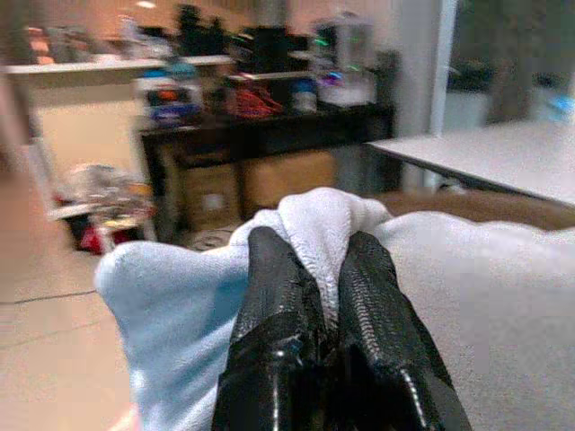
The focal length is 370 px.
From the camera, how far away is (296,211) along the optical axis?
0.306 feet

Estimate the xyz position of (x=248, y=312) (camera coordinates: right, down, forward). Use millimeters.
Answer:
(-7, 17, 65)

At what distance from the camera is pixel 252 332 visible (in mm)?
61

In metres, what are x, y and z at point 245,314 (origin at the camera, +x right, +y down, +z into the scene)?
(-0.007, 0.018, 0.065)

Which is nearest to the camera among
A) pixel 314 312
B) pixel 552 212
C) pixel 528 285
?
pixel 314 312

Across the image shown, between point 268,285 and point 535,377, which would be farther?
point 535,377

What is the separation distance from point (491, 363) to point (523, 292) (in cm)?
2.5

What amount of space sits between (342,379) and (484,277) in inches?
2.63

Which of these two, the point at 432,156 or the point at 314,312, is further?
the point at 432,156

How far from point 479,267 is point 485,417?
4.2 centimetres

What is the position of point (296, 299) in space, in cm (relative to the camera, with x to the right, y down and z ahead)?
(0.1, 1.5, 6.4)

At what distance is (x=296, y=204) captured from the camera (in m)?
0.10

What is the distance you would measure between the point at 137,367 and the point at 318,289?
5.6 cm

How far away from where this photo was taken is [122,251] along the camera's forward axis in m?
0.09

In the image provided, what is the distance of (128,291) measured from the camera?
8.8 cm

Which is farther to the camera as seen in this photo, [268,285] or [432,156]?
[432,156]

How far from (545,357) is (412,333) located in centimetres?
5.7

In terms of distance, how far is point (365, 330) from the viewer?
0.199ft

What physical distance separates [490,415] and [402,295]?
0.140 ft

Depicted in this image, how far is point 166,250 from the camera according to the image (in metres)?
0.09

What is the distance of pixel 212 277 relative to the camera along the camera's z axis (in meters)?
0.09

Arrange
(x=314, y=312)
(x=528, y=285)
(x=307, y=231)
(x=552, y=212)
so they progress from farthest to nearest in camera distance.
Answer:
(x=552, y=212), (x=528, y=285), (x=307, y=231), (x=314, y=312)

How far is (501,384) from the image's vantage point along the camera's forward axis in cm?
8.9
